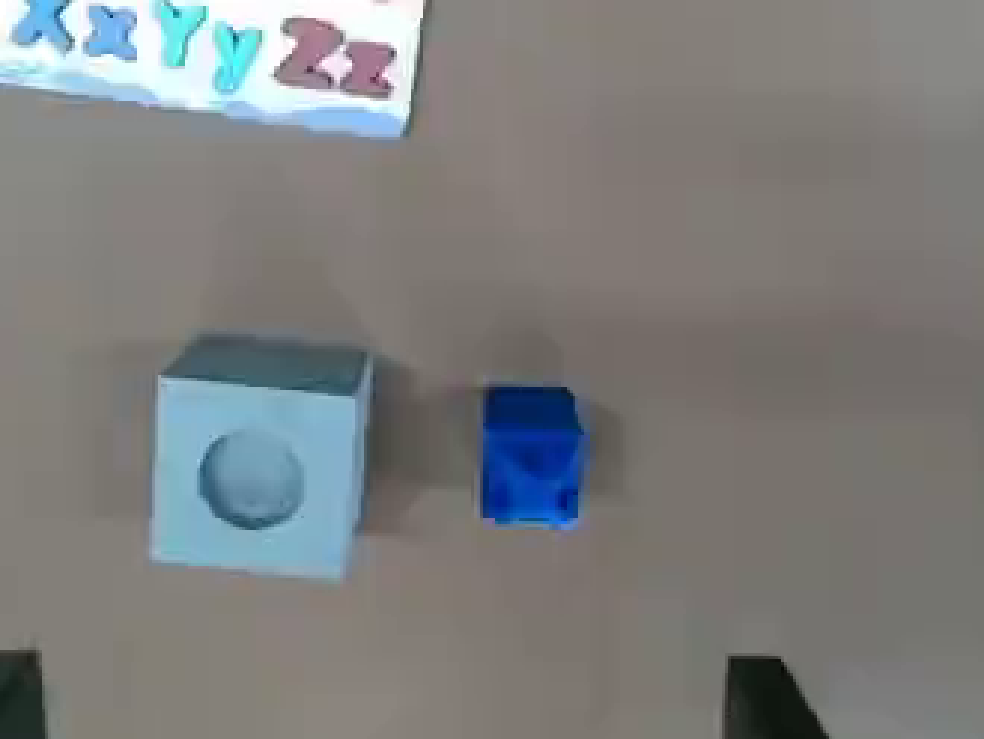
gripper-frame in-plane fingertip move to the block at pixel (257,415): 8.6 cm left; 5.0 cm down
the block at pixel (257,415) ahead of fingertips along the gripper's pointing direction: 36.4 cm
